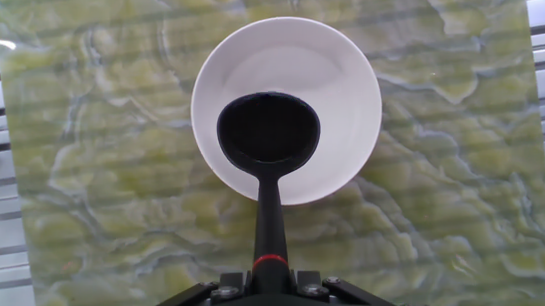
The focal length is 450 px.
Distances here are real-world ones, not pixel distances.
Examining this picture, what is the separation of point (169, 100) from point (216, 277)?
21.0cm

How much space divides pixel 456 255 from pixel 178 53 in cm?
39.2

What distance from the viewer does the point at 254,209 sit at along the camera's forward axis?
1.705 ft

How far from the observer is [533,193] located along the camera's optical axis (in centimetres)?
51.1

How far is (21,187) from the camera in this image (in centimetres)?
52.8

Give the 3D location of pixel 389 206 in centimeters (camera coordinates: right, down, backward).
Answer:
(13.4, 6.1, -51.5)

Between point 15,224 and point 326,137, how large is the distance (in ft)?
1.22

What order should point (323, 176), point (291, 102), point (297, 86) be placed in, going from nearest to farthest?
point (291, 102) → point (323, 176) → point (297, 86)

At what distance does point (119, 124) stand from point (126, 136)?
0.02m

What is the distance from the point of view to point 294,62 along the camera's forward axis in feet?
1.62

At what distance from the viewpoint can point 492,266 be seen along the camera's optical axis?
515mm

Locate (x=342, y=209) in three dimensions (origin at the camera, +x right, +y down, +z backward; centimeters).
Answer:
(8.0, 6.5, -51.7)

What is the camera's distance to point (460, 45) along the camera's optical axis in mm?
507

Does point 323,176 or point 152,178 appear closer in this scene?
point 323,176

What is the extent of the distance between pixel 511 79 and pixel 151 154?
0.42 meters

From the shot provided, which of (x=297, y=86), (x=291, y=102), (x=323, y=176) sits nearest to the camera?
(x=291, y=102)

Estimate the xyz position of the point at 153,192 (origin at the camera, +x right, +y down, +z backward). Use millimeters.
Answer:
(-137, 45, -523)

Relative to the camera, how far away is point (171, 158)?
0.52 metres

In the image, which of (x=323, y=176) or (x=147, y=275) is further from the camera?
(x=147, y=275)

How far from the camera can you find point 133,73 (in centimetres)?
51.8

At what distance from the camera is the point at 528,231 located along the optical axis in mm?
512

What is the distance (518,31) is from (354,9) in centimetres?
18.5
